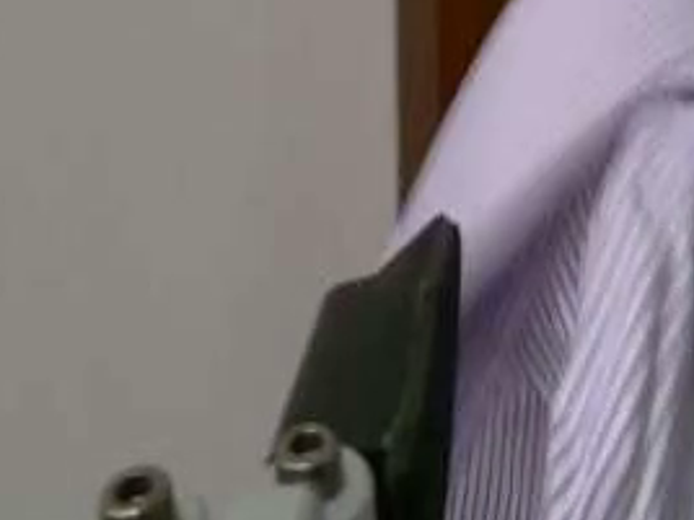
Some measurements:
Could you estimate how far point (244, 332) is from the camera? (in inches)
15.1

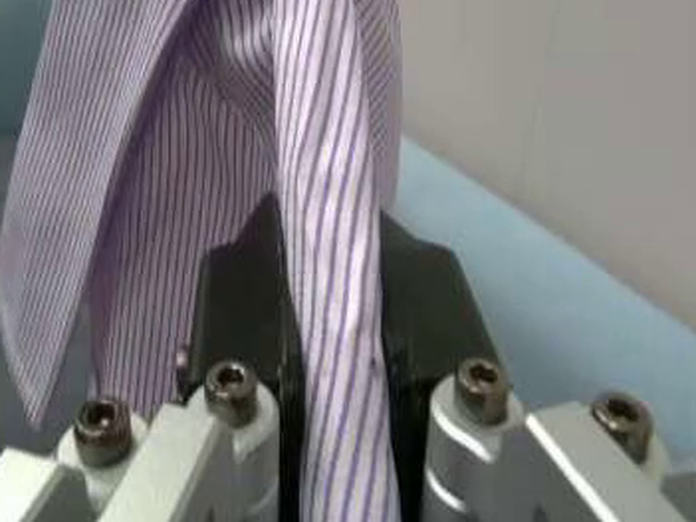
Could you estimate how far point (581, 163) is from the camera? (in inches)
25.2

